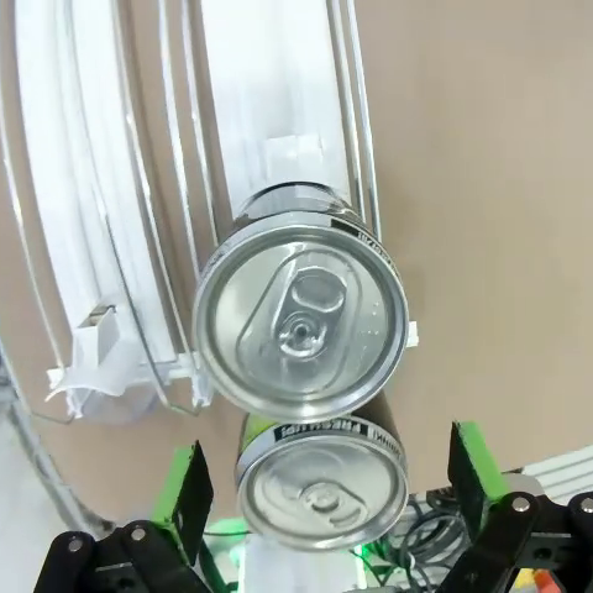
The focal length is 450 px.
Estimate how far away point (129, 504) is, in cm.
32.5
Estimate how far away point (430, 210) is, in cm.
24.7
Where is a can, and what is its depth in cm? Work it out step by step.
Location: (300, 320)
Endpoints: (216, 251), (393, 369)
Size in pixels = sqrt((393 - 216)^2 + (369 - 251)^2) = 213 px
True size: about 5.5 cm
Distance = focal length * true size / size in pixels = 450 * 5.5 / 213 = 11.6 cm
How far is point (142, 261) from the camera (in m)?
0.242
